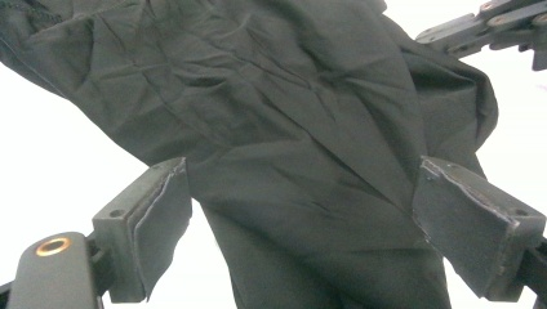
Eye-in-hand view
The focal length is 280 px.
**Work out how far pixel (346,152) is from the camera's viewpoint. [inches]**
about 5.4 inches

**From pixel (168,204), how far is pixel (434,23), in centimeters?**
about 28.7 centimeters

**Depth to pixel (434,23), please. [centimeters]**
about 25.8 centimeters

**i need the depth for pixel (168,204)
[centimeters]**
about 8.0 centimeters

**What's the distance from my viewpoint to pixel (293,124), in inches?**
about 5.7 inches

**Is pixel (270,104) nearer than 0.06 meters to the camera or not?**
no

